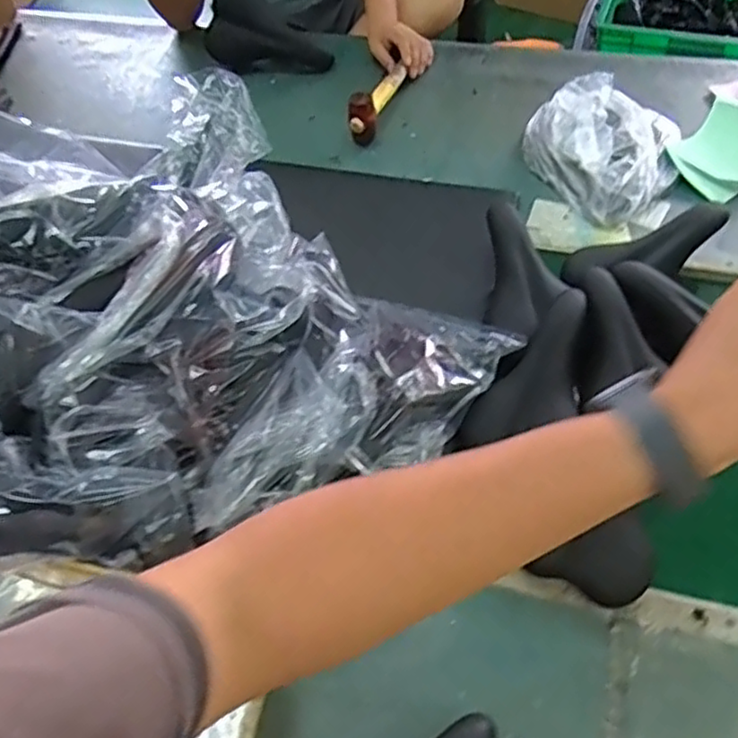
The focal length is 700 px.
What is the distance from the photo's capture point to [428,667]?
2.671 feet

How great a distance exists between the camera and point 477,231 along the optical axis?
1062mm

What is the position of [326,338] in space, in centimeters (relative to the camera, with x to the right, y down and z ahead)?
(-5.2, -3.9, 87.6)

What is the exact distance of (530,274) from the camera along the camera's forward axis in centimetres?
100.9

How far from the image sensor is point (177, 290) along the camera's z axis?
0.777 meters

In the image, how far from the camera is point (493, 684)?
0.792m

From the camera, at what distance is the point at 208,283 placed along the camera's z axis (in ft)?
2.582

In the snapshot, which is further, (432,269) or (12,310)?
(432,269)

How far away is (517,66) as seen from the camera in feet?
4.621

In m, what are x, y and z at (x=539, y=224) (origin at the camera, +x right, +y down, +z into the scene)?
(0.287, -0.244, 1.163)

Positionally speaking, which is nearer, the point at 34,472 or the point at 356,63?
the point at 34,472

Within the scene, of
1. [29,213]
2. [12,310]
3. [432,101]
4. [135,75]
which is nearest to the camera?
[12,310]

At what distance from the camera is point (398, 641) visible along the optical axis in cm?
83.1

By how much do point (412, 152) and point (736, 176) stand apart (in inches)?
21.91

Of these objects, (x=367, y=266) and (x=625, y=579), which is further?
(x=367, y=266)

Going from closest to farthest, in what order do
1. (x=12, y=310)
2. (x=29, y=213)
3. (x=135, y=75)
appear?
(x=12, y=310) → (x=29, y=213) → (x=135, y=75)

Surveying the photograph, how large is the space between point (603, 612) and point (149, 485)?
53.1 centimetres

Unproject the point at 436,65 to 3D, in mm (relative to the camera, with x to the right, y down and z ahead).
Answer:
(139, -628, 1426)

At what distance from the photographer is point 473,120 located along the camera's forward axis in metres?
1.314

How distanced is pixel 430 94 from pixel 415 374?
0.751 metres

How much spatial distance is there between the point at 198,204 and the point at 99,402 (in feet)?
1.017

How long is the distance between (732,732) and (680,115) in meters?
1.013

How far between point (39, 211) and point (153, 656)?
611 mm
